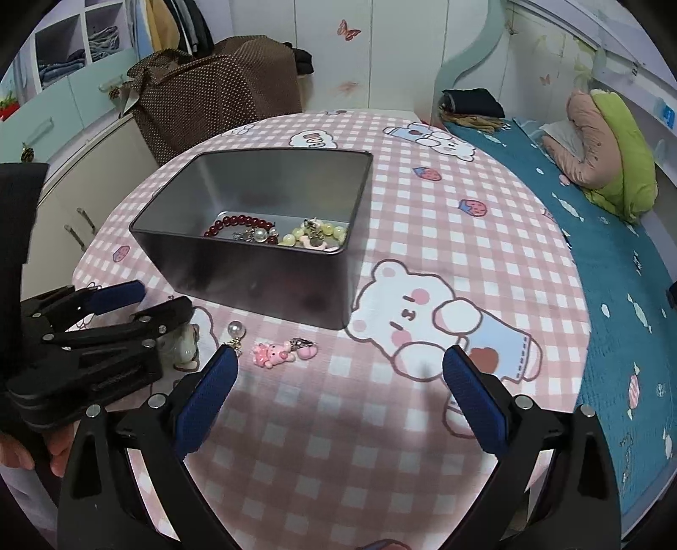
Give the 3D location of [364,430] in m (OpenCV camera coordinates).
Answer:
(0.014, 0.082, 0.120)

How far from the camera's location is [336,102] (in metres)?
1.27

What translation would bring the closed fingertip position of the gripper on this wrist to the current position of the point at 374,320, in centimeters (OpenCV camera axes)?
(2.2, -0.9, 3.1)

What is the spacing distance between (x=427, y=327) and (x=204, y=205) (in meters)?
0.20

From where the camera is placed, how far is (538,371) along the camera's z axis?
0.413 feet

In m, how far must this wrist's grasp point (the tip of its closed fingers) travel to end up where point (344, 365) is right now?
0.02

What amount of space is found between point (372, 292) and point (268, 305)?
0.07 m

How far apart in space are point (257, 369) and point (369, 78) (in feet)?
5.03

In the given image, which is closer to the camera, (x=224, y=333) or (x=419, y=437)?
(x=419, y=437)

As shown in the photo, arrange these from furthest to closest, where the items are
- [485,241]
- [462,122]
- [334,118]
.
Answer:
1. [462,122]
2. [334,118]
3. [485,241]

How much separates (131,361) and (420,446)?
14.7 centimetres

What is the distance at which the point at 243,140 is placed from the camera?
0.35 metres

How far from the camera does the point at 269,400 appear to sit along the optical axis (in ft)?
0.43

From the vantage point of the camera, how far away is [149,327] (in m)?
0.12

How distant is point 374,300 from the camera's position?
6.66 inches

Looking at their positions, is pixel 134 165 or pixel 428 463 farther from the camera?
pixel 134 165

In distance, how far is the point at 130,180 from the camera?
675 millimetres

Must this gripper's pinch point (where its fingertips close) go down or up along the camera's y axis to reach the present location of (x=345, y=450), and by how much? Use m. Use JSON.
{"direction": "down", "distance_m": 0.054}

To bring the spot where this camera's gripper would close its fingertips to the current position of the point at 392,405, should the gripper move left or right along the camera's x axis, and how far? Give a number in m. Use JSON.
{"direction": "right", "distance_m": 0.028}

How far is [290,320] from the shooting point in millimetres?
161

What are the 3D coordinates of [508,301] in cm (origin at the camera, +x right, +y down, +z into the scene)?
(12.4, 1.9, 16.0)

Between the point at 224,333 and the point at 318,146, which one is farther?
the point at 318,146

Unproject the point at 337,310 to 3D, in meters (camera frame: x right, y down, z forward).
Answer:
(0.000, 0.019, 0.139)

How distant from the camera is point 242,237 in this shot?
205 mm

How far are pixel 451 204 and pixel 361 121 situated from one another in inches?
9.23

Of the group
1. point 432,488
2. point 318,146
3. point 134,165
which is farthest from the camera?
point 134,165

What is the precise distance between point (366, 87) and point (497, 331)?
1.50 metres
